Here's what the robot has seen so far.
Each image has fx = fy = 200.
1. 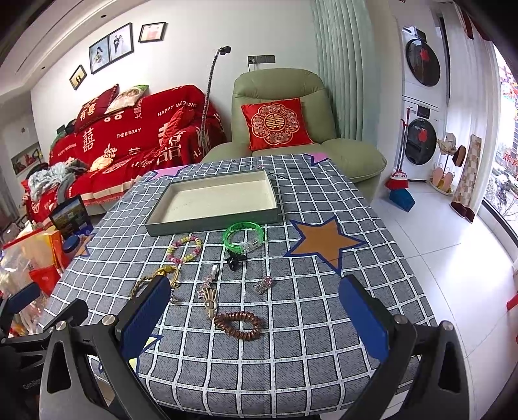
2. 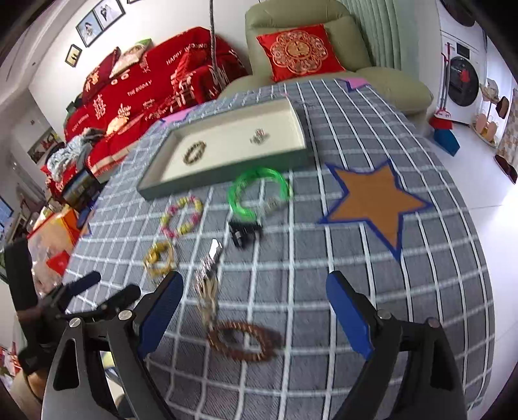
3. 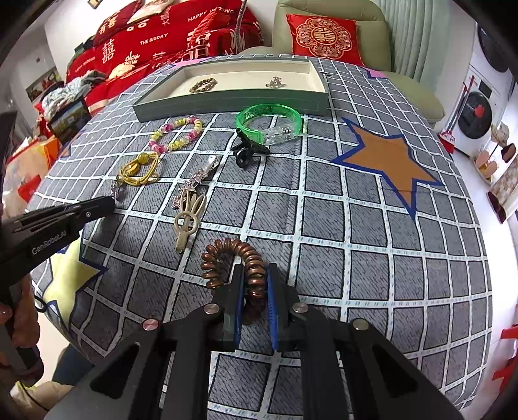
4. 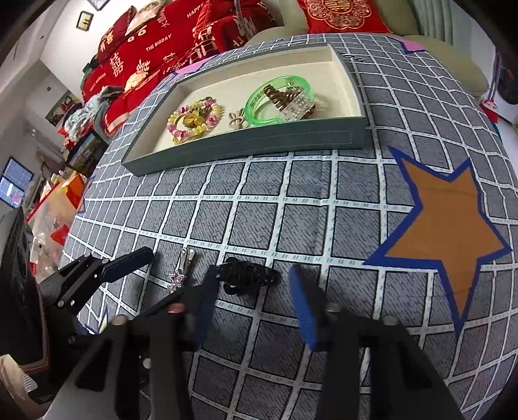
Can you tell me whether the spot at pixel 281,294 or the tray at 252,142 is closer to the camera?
the spot at pixel 281,294
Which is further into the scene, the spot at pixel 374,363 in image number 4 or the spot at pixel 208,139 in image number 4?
the spot at pixel 208,139 in image number 4
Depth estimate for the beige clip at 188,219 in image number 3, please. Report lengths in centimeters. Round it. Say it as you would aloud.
fifteen centimetres
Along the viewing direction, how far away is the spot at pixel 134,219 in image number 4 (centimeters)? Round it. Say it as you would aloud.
twenty-one centimetres
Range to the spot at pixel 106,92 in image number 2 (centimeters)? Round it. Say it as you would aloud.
one hundred twenty-six centimetres
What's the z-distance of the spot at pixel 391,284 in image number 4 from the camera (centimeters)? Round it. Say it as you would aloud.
ten centimetres
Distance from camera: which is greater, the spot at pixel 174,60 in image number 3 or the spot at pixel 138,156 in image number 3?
the spot at pixel 174,60 in image number 3
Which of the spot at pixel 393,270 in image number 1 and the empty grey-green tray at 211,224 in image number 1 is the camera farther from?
the empty grey-green tray at 211,224 in image number 1
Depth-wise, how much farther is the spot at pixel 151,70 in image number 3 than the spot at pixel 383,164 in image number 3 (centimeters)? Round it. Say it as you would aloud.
sixty-five centimetres
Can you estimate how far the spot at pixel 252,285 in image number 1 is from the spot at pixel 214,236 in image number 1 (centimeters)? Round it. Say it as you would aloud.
fourteen centimetres
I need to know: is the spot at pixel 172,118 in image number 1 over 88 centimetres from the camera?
yes
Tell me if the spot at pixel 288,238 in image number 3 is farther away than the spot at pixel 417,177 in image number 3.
no
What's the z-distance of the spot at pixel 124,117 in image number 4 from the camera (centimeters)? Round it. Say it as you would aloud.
one hundred fourteen centimetres
